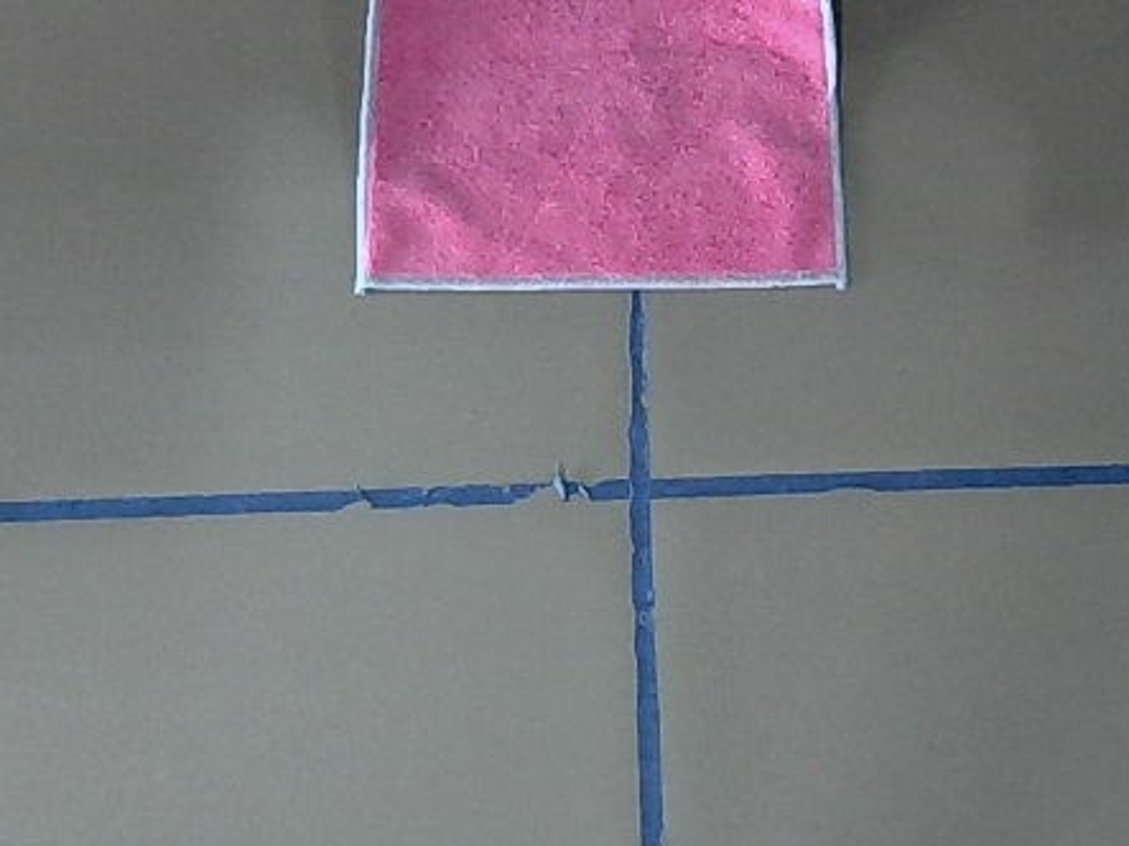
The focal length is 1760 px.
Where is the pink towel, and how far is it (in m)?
(577, 77), 0.918 m
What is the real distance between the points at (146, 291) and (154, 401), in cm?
5.7
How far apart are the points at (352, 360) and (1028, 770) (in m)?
0.370
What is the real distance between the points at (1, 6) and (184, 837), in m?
0.444
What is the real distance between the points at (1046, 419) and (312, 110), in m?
0.406
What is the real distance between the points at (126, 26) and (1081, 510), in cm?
55.0
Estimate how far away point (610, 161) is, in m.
0.895
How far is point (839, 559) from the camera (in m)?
0.820
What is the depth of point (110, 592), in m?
0.806
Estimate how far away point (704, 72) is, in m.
0.920
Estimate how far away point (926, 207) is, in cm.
89.8
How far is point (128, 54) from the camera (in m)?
0.919
